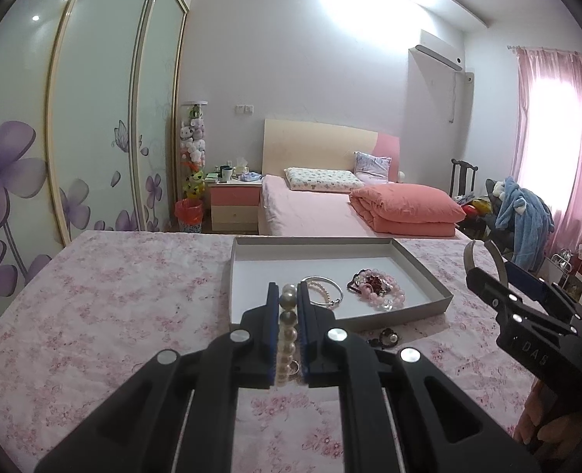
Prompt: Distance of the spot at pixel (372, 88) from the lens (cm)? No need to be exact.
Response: 206 centimetres.

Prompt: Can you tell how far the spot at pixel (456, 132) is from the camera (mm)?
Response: 2391 millimetres.

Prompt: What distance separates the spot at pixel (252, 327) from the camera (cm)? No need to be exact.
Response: 8 centimetres.

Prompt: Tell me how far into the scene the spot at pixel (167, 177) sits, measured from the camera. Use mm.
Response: 1943 millimetres.

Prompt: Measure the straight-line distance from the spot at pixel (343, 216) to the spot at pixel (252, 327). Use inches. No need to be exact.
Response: 58 inches.

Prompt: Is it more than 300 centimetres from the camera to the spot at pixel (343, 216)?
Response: No.

